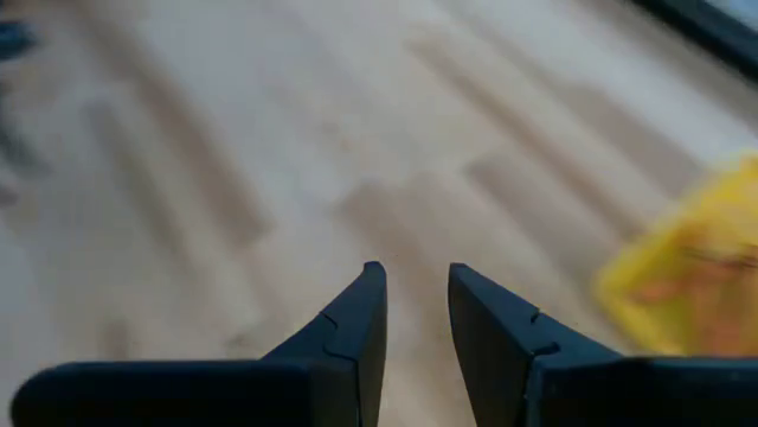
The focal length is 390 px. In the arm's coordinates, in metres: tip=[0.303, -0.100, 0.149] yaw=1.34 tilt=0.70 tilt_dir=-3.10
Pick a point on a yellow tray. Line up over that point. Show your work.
Yellow tray: pixel (719, 206)
Where the gripper would land: (453, 312)
Error right in the image ≈ 0.162 m
Error up in the image ≈ 0.059 m
Image right, in the arm's axes = (cos(yaw), sin(yaw)) = (cos(1.34), sin(1.34)) = (0.229, 0.973)
Image up, in the arm's axes = (-sin(yaw), cos(yaw)) = (-0.973, 0.229)
Move = error right · image right + error up · image up = 0.162 · (0.229, 0.973) + 0.059 · (-0.973, 0.229) = (-0.020, 0.171) m
Target = tip + move = (0.303, -0.100) + (-0.020, 0.171) = (0.283, 0.071) m
Distance to move = √((-0.020)² + 0.171²) = 0.172 m
Lined up before the move (within 0.02 m)? 0.172 ≥ 0.02, so no
